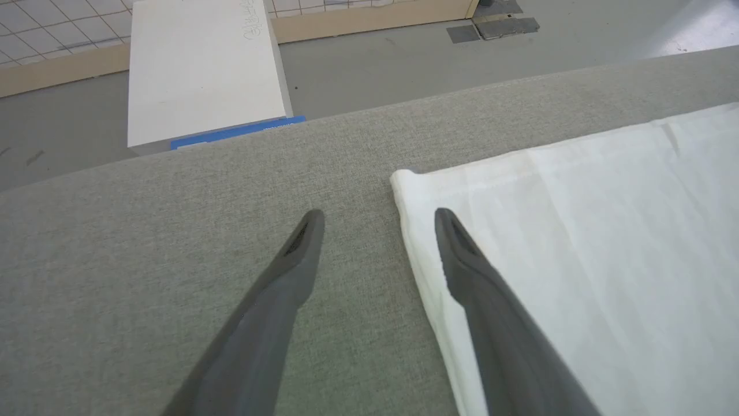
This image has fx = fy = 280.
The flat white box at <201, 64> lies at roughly 0.43 m from the camera.
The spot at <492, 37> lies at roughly 0.67 m from the camera.
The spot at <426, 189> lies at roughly 0.15 m from the camera.
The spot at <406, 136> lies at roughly 0.17 m from the camera.
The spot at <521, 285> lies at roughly 0.14 m from the camera.
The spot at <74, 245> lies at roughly 0.14 m from the camera.
